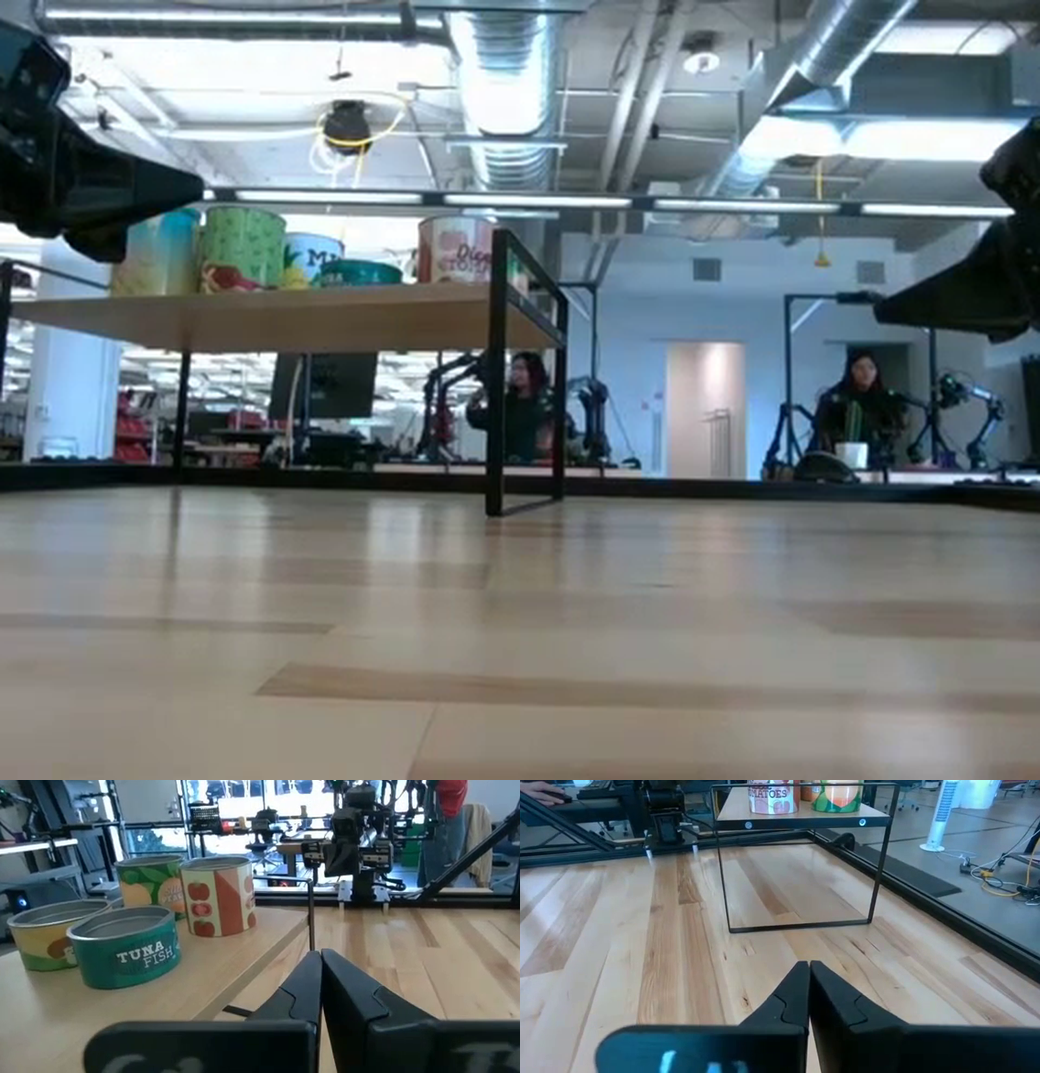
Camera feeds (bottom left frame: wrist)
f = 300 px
The axial distance from the jaws to the teal tuna can located at column 125, row 949 is 5.8 centimeters.
The fingertips would draw level with the taller tomato can located at column 217, row 894 after a forward move of 12.9 centimeters.
The sideways correction needed to align the end effector with the taller tomato can located at column 217, row 894 is 6.9 centimeters to the left.
